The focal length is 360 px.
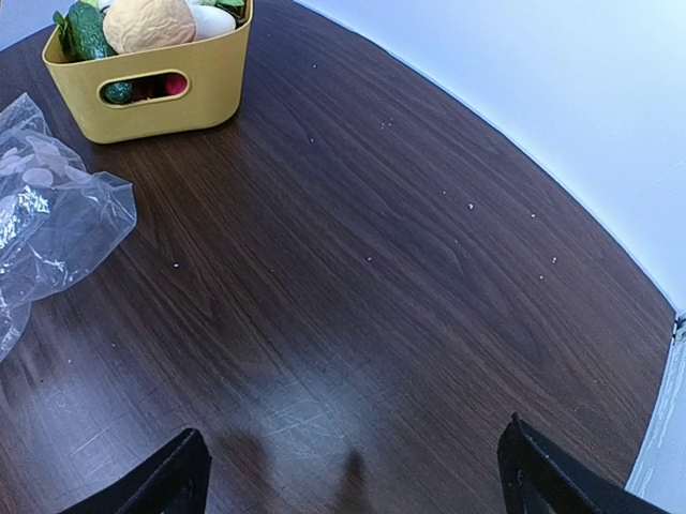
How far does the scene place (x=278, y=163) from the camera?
34.5 cm

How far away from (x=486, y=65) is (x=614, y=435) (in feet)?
1.591

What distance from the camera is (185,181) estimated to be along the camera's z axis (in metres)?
0.314

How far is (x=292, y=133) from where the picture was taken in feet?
1.215

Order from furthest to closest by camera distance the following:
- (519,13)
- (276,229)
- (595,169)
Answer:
1. (595,169)
2. (519,13)
3. (276,229)

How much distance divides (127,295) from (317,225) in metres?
0.173

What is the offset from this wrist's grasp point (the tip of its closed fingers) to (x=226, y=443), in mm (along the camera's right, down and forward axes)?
(-84, 74, 123)

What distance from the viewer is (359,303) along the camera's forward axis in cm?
28.8

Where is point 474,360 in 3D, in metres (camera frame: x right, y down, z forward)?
(0.105, 0.088, 0.281)

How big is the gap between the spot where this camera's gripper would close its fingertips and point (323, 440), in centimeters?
15.8

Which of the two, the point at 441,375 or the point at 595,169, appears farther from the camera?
the point at 595,169

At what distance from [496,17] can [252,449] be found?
54.5cm

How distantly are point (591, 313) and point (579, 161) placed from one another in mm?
215

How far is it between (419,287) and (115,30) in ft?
1.091

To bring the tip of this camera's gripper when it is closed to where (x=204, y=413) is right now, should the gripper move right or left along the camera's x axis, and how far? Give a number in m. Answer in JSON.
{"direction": "left", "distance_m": 0.101}

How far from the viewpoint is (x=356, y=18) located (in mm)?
534

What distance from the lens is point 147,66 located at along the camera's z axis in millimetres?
241

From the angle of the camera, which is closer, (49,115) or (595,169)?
(49,115)

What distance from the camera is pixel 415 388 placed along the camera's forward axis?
10.29 inches

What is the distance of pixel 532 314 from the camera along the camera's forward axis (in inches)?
12.40

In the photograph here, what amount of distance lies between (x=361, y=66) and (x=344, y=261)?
12.44 inches

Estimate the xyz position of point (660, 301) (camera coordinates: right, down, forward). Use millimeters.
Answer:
(431, 64, 369)

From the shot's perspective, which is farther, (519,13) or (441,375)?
(519,13)

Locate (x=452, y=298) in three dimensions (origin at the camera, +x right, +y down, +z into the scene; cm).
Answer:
(9.1, 3.8, 30.7)

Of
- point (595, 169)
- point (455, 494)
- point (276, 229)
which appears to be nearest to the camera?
point (455, 494)

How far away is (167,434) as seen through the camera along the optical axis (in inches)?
8.22

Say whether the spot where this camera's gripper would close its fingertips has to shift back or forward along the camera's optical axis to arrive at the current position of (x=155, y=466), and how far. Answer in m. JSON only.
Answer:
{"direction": "back", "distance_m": 0.021}
